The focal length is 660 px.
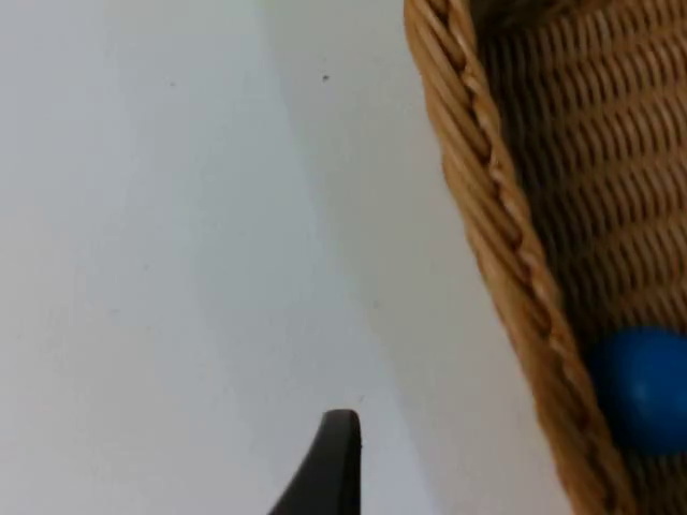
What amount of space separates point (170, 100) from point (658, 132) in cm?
17.0

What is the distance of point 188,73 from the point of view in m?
0.221

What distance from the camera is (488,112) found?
186mm

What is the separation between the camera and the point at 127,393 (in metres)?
0.214

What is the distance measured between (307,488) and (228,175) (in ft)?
0.502

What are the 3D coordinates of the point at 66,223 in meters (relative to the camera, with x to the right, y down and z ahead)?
(-0.090, -0.015, 0.212)

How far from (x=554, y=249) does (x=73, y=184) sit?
0.529 feet

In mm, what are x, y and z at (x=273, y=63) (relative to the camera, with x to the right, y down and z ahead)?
(-25, -70, 226)

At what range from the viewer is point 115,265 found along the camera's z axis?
8.45 inches

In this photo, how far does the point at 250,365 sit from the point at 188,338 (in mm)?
22

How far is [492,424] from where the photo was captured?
0.235 meters

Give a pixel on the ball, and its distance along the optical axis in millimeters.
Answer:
(642, 387), 204 millimeters

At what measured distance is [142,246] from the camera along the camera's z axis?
21.6 cm

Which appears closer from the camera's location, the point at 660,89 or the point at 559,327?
the point at 559,327

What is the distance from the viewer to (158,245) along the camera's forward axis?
0.713 ft

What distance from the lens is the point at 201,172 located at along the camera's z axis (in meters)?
0.221
